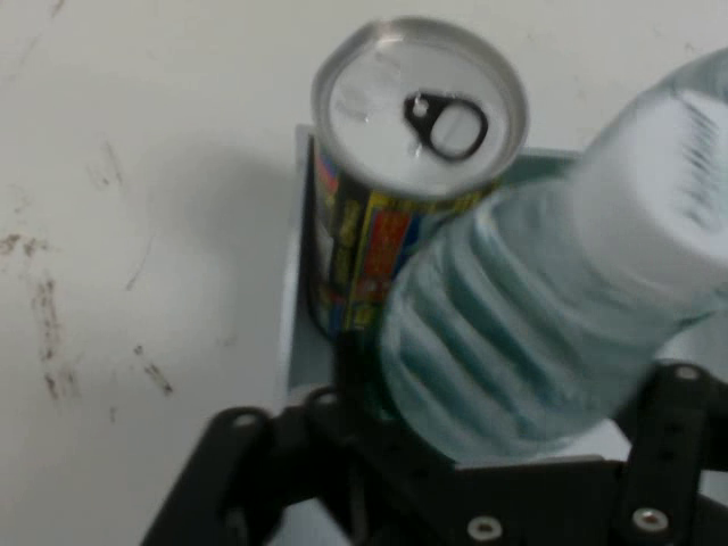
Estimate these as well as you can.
<question>Tell me the distance from the viewpoint to the can @ (398, 216). Reply in plain English.</question>
<answer>Looks like 165 mm.</answer>
<question>Checking: how far is the can @ (398, 216) from the surface at (272, 261)? Reply in plain English.</question>
<answer>Best guess: 143 mm.</answer>
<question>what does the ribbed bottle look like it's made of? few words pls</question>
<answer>clear plastic</answer>
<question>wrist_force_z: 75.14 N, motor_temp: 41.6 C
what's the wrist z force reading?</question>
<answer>75.14 N</answer>
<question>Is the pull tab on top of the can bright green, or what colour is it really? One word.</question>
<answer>Black</answer>
<question>Could you work out the distance between the surface at (50, 148) and the surface at (96, 280)? Reply in plain English.</question>
<answer>Approximately 69 mm.</answer>
<question>Which is further off, the surface at (272, 261) or the surface at (345, 145)? Reply in plain English.</question>
<answer>That's the surface at (272, 261).</answer>
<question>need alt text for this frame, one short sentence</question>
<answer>A robot gripper holds a bottle beside an upright drink can in a shallow tray.</answer>
